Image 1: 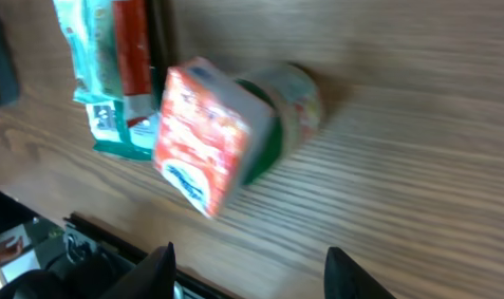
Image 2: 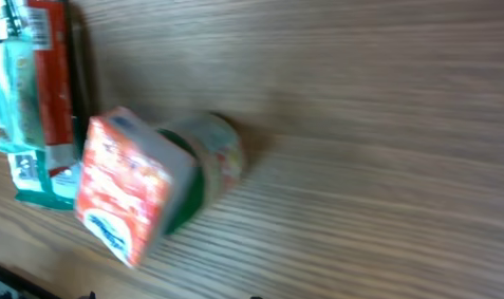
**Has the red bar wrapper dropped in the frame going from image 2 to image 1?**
No

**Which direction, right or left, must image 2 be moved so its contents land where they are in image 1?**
Right

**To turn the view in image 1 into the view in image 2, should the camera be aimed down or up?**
Up

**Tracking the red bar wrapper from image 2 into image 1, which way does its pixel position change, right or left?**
Right

